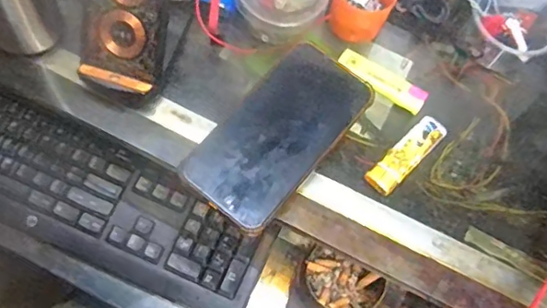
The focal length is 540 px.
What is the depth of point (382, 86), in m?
0.465
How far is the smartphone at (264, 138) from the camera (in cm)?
41.7
